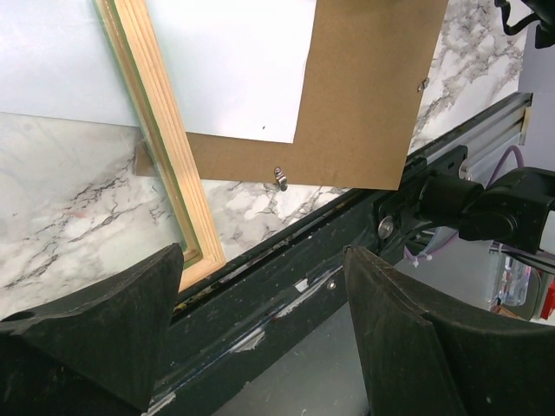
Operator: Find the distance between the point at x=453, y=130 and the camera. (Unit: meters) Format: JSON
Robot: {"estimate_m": 0.457}
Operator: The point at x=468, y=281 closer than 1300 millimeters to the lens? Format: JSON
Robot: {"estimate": true}
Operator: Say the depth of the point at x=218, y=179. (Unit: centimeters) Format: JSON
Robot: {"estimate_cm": 25.5}
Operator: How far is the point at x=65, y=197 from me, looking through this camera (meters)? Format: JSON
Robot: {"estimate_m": 0.197}
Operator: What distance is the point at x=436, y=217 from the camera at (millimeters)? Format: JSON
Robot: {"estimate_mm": 414}
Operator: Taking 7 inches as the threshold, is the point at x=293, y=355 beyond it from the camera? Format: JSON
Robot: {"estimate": true}
